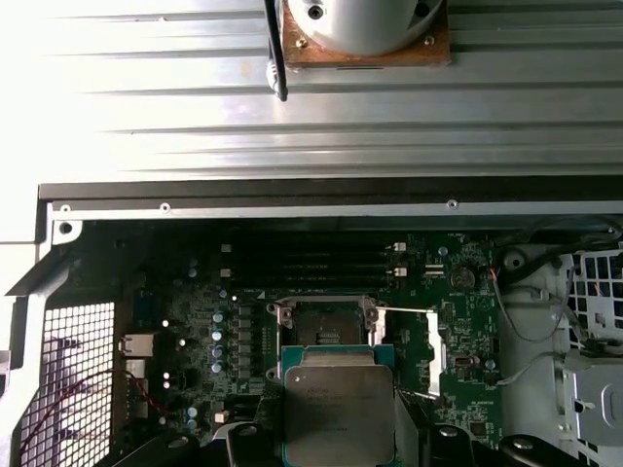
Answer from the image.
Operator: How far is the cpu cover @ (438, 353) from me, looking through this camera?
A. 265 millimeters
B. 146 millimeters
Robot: A
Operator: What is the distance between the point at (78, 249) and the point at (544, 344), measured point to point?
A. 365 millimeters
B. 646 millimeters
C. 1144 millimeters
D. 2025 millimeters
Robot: A
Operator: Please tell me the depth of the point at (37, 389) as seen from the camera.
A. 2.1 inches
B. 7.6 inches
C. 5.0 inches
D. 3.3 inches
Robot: B
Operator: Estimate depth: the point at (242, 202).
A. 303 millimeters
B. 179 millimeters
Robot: B
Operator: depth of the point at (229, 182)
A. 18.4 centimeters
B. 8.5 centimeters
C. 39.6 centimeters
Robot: A
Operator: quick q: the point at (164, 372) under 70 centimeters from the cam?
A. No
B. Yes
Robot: B
